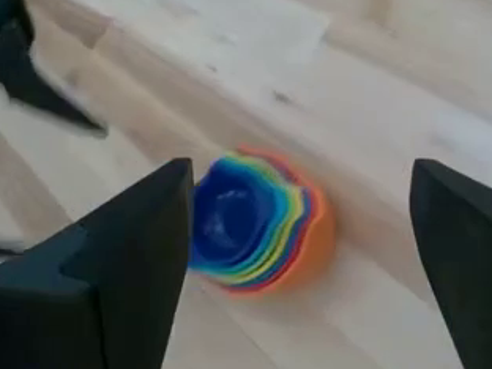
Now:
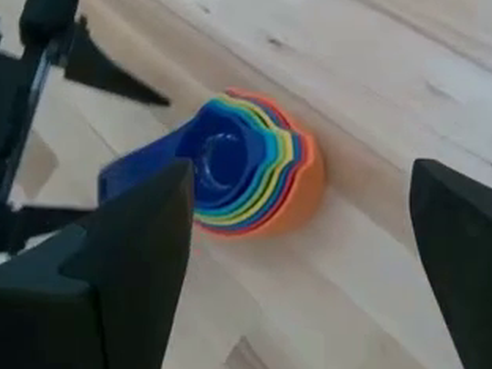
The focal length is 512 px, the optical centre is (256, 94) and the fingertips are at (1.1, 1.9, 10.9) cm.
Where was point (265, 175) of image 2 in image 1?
[276, 231]
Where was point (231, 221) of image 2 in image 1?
[244, 278]
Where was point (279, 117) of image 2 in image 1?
[289, 173]
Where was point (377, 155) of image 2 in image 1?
[389, 208]
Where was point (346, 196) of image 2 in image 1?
[357, 249]
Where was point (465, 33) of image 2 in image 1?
[465, 85]
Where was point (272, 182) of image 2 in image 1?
[283, 238]
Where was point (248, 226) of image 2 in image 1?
[261, 282]
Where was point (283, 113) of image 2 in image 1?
[292, 170]
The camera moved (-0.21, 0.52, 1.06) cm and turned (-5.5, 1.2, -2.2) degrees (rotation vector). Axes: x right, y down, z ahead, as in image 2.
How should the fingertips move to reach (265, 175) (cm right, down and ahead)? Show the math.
In image 1: (276, 231)
Lens distortion: small
With the camera's turn undone = (276, 231) rotated by (5.5, -1.2, 2.2) degrees = (261, 180)
Parallax in y = 180 - 175 = 5 px, too small to triangulate
Estimated depth: about 27.3 cm
Right of the camera = (x - centre x) * depth / focal length = (265 - 256) * 27.3 / 512 = 0.5 cm
Down from the camera = (y - centre y) * depth / focal length = (175 - 94) * 27.3 / 512 = 4.3 cm
Offset = (right, down, depth) - fingertips = (0.5, 4.3, 27.3) - (1.1, 1.9, 10.9) = (-0.6, 2.4, 16.4) cm
Between the fingers? no
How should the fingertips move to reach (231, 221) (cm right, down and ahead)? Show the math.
In image 1: (244, 278)
Lens distortion: small
With the camera's turn undone = (244, 278) rotated by (5.5, -1.2, 2.2) degrees = (228, 224)
Parallax in x = 228 - 231 = -3 px, too small to triangulate
Estimated depth: about 27.7 cm
Right of the camera = (x - centre x) * depth / focal length = (231 - 256) * 27.7 / 512 = -1.4 cm
Down from the camera = (y - centre y) * depth / focal length = (221 - 94) * 27.7 / 512 = 6.9 cm
Offset = (right, down, depth) - fingertips = (-1.4, 6.9, 27.7) - (1.1, 1.9, 10.9) = (-2.5, 5.0, 16.8) cm
Between the fingers? no
